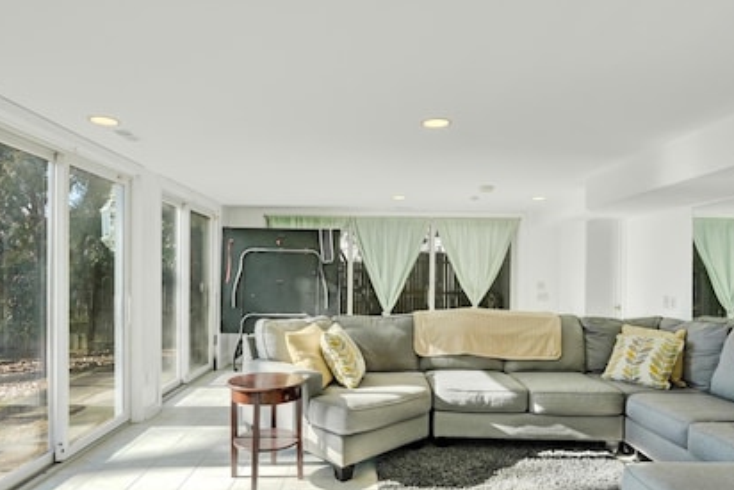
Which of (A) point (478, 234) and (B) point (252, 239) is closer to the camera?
(B) point (252, 239)

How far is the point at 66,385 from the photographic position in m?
3.20

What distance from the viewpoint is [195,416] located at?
4.22 m

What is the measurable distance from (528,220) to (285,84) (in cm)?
532

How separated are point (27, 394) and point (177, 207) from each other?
2.68m

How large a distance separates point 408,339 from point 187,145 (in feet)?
7.18

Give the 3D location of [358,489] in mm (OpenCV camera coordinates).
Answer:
(-45, 1364, 2821)

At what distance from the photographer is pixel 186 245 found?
5464 millimetres

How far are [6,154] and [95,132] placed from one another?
519mm

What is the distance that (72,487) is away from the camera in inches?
110

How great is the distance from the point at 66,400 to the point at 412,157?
9.28 ft

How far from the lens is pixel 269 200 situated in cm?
630

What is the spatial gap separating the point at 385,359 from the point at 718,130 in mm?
2591

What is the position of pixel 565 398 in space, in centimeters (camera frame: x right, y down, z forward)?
(131, 102, 341)

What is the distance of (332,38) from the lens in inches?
77.6

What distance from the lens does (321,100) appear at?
2.69 meters

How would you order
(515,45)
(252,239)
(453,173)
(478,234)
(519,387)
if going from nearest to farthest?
(515,45) → (519,387) → (453,173) → (252,239) → (478,234)

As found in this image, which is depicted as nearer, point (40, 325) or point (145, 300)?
point (40, 325)

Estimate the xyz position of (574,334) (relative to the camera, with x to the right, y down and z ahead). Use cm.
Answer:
(167, 72, 418)

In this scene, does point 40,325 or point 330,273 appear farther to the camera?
point 330,273

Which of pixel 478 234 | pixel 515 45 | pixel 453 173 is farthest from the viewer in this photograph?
pixel 478 234

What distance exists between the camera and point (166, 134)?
331cm

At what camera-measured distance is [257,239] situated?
20.0ft
